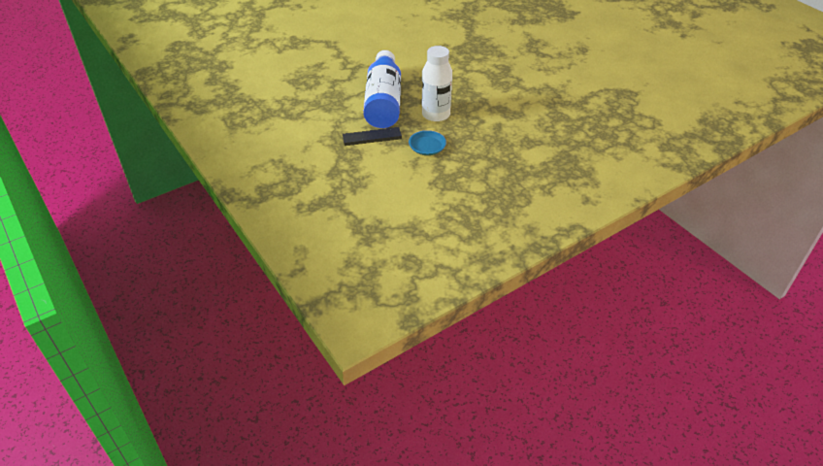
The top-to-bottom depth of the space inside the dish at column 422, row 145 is 0.3 in.
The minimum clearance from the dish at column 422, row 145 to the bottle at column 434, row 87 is 1.4 in.
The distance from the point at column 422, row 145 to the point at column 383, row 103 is 3.2 in.
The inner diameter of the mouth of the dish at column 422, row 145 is 1.9 in.
